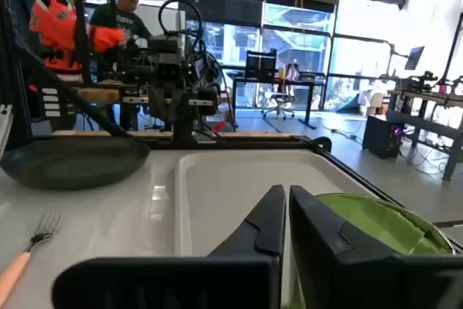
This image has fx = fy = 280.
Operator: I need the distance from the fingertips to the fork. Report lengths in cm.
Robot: 43.9 cm.
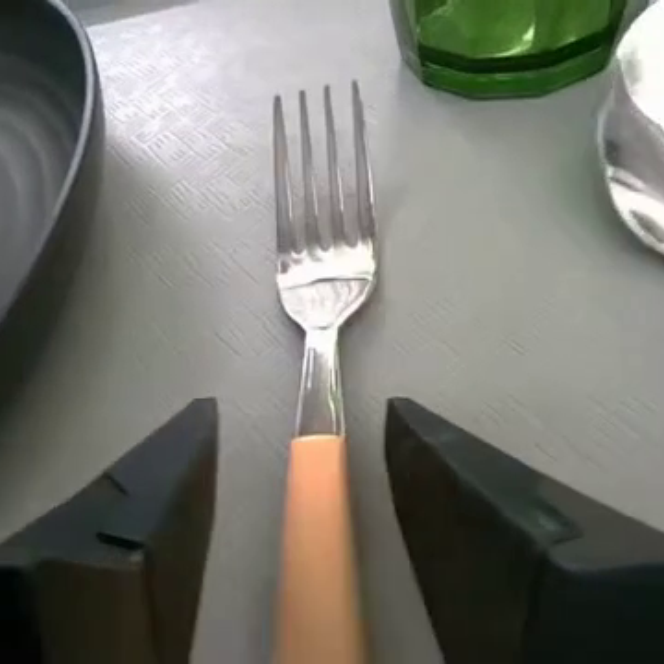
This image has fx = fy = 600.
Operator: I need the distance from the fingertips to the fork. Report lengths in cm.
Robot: 5.4 cm.
